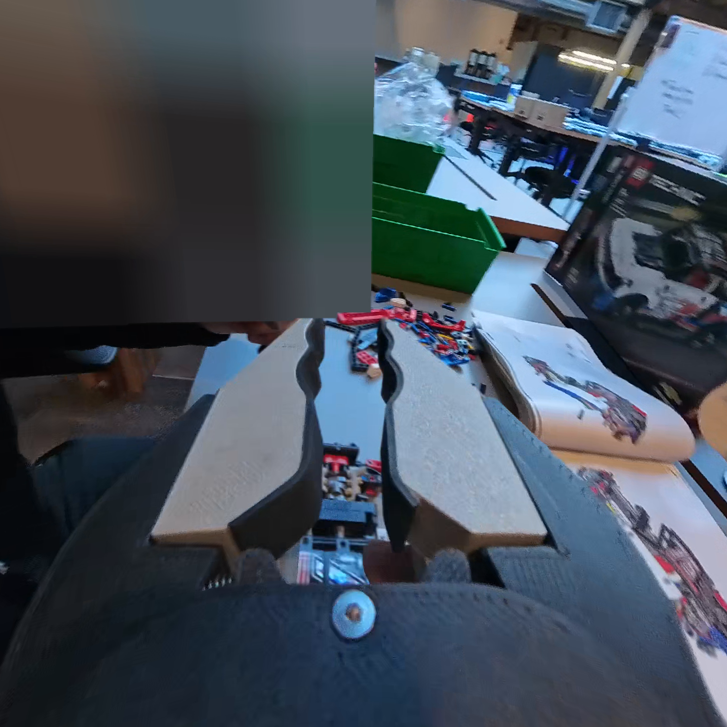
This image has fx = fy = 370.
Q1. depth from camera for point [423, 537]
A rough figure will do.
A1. approx. 7 centimeters

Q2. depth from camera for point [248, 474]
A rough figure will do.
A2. approx. 7 centimeters

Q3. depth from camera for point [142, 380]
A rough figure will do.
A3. approx. 119 centimeters

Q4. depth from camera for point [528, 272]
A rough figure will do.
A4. approx. 84 centimeters

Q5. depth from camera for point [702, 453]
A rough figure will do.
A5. approx. 49 centimeters

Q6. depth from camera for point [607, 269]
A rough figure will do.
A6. approx. 69 centimeters

